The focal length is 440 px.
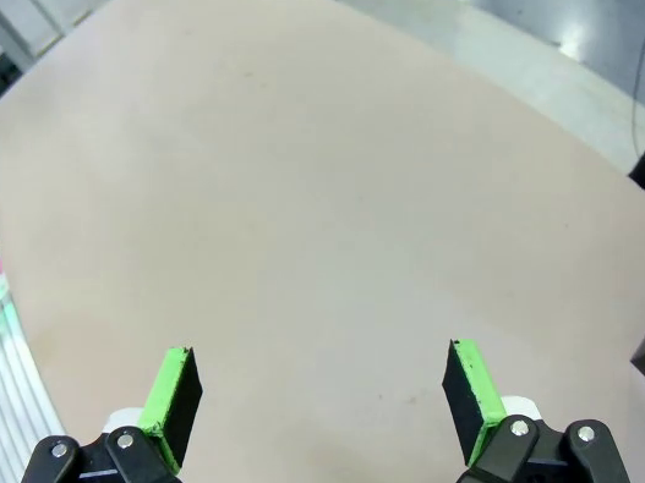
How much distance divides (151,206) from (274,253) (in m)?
0.17

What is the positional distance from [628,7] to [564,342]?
224.5cm

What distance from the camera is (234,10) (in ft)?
2.03

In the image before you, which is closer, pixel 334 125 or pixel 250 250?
pixel 250 250

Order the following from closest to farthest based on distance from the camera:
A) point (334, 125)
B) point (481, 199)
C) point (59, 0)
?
point (481, 199)
point (334, 125)
point (59, 0)

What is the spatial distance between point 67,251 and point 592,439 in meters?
0.56

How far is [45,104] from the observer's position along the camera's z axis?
64.6cm

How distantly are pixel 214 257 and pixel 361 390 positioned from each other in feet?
0.65

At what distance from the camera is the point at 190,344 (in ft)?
1.33

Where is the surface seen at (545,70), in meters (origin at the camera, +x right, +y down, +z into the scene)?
(0.888, -0.671, 1.520)

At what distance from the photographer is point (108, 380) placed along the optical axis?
1.337 feet

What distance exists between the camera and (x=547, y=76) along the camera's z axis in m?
1.50

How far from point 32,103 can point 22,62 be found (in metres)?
1.60

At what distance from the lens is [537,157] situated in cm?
41.0

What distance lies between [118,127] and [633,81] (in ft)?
6.11

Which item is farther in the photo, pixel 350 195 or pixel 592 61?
pixel 592 61

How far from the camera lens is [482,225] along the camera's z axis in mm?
394

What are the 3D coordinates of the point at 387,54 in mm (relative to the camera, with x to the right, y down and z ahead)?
(81, -228, 509)

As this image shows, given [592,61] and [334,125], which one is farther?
[592,61]

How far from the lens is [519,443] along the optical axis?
0.09 m

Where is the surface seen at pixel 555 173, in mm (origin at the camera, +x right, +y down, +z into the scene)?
(232, -68, 399)

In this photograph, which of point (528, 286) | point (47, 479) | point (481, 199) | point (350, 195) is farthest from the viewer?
point (350, 195)

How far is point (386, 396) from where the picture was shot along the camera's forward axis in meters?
0.35
